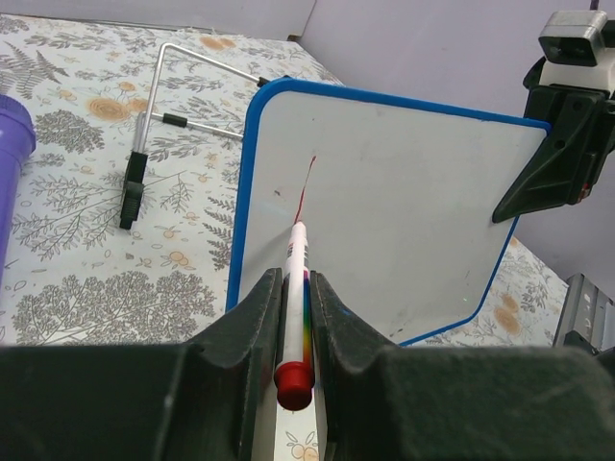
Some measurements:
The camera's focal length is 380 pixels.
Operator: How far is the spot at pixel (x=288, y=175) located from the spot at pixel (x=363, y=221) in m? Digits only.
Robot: 0.072
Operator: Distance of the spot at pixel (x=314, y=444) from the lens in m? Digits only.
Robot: 0.264
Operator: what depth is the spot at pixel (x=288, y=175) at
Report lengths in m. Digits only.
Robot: 0.201
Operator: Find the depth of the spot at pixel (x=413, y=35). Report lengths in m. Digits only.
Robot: 0.703
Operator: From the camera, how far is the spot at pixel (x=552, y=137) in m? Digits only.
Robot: 0.323
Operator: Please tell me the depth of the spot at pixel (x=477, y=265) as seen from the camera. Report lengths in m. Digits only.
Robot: 0.359
